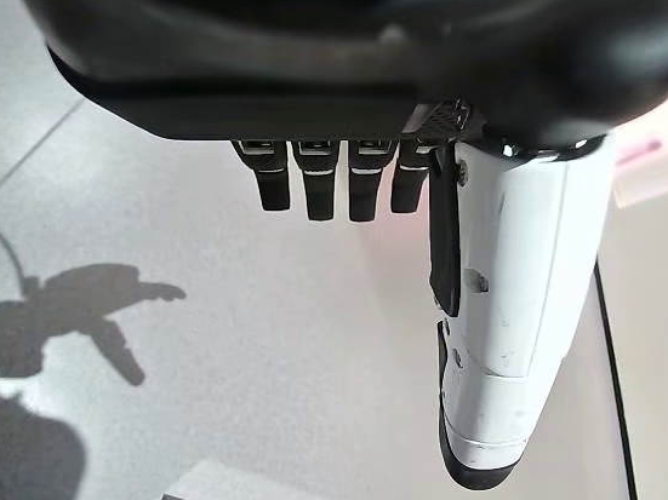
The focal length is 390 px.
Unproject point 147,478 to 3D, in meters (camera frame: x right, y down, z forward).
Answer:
(-0.259, 0.319, 0.559)

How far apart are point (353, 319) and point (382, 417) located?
21.1cm

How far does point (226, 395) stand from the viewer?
0.644m

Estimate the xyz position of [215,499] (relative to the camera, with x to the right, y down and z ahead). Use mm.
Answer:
(-180, 378, 607)

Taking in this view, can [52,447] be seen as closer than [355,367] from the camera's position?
Yes

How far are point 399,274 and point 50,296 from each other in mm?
663

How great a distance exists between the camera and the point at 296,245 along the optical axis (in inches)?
30.35

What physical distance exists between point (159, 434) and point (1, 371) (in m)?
0.212

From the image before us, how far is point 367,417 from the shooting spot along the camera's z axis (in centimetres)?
79.7

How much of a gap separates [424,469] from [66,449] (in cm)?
67.9

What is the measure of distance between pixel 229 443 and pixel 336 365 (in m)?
0.236

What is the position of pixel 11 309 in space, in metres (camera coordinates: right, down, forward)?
(-0.406, 0.075, 0.507)

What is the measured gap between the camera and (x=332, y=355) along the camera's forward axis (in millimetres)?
775

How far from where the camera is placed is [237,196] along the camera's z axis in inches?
28.13

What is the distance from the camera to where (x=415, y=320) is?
0.931m

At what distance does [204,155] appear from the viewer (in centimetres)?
69.2

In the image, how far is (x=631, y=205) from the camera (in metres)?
1.607

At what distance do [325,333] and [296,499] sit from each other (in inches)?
11.12

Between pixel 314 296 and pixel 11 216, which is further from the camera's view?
pixel 314 296

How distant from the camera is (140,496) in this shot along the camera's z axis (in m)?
0.550
